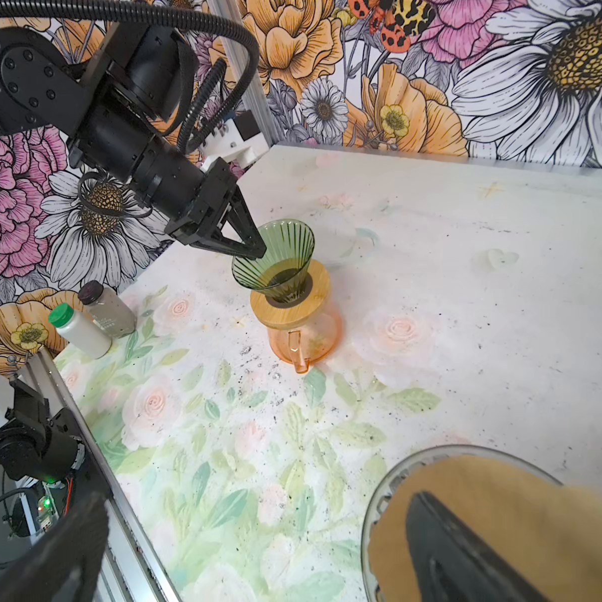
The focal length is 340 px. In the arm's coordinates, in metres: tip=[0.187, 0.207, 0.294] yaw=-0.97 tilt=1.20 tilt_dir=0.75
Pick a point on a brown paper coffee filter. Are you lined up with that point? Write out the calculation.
Brown paper coffee filter: pixel (542, 523)
Spot straight below the gripper: (373, 586)
Gap right in the image: about 0.100 m
Gap up in the image: about 0.009 m
Image right, in the arm's axes = (cos(yaw), sin(yaw)) = (cos(-0.97), sin(-0.97)) = (0.565, -0.825)
Image up, in the arm's axes = (-sin(yaw), cos(yaw)) = (0.825, 0.565)
Move = gap right * image right + gap up * image up = 0.100 * (0.565, -0.825) + 0.009 * (0.825, 0.565) = (0.064, -0.077) m
Target = tip + move = (0.187, 0.207) + (0.064, -0.077) = (0.251, 0.130) m
Length of the move = sqrt(0.064^2 + (-0.077)^2) = 0.100 m
Lined up (within 0.02 m)? 0.100 >= 0.02, so no
